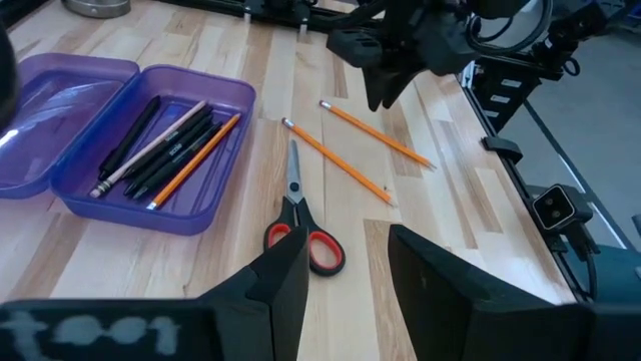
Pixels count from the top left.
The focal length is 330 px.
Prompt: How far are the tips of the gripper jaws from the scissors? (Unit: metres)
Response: The gap is 0.240 meters.

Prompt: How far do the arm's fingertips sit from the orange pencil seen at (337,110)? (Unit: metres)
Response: I'd put it at 0.386 meters.

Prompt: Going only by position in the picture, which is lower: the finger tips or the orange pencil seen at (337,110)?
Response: In the picture, the finger tips appear lower than the orange pencil seen at (337,110).

